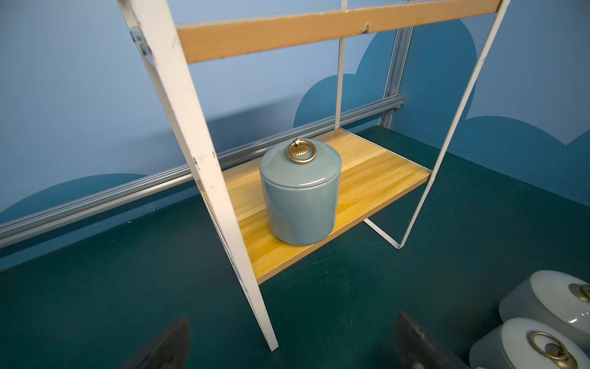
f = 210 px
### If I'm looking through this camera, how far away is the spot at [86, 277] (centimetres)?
38.4 centimetres

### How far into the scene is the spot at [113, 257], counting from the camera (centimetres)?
41.4 centimetres

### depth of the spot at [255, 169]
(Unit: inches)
12.8 inches

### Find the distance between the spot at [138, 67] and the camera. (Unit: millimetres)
392 millimetres

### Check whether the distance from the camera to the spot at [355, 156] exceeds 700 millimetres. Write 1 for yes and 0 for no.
0

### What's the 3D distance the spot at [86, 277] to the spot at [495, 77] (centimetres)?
100.6 centimetres

